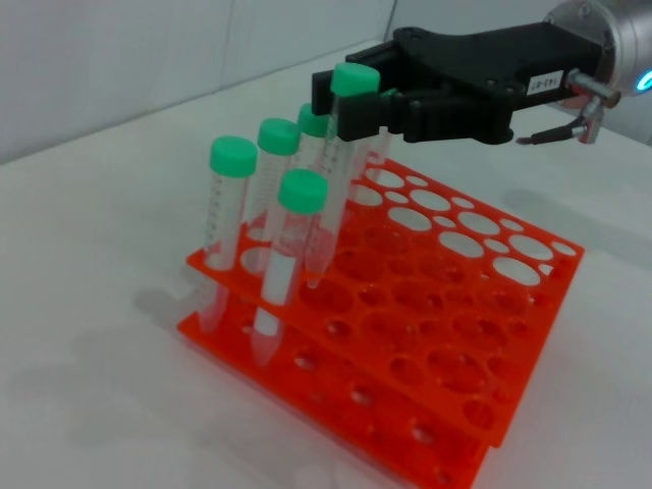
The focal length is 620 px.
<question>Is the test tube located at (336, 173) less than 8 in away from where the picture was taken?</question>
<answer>No</answer>
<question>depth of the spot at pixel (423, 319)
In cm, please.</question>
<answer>Somewhere near 31.0 cm.</answer>
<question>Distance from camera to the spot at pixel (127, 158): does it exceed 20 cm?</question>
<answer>Yes</answer>
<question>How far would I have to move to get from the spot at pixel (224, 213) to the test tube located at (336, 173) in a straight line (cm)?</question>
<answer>~5.7 cm</answer>
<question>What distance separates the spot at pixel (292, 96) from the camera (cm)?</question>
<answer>Close to 65.3 cm.</answer>
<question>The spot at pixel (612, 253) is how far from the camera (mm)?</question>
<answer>About 533 mm.</answer>
